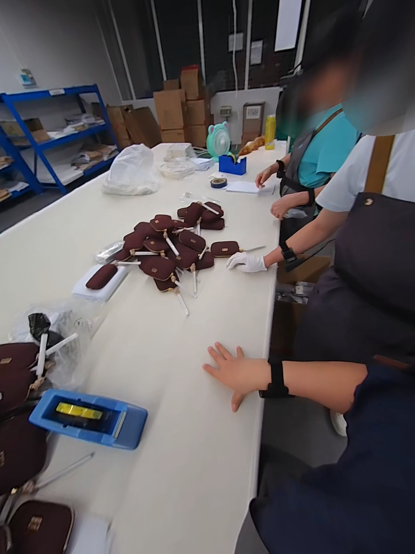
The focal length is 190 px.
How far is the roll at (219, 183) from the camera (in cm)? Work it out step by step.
Edge pixels: (210, 182), (227, 182)
Real size ≈ 11.7 cm
Size in pixels = 227 − 210 = 17 px
Depth = focal length × real size / size in pixels = 190 × 11.7 / 17 = 130.8 cm
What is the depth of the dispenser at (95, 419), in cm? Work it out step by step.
Edge pixels: (37, 404), (143, 430)
Real size ≈ 22.4 cm
Size in pixels = √((143 − 37)² + (430 − 404)²) = 109 px
Depth = focal length × real size / size in pixels = 190 × 22.4 / 109 = 39.0 cm
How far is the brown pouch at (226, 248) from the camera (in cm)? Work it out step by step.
Edge pixels: (210, 250), (239, 248)
Real size ≈ 12.3 cm
Size in pixels = √((239 − 210)² + (250 − 248)²) = 29 px
Depth = focal length × real size / size in pixels = 190 × 12.3 / 29 = 80.6 cm
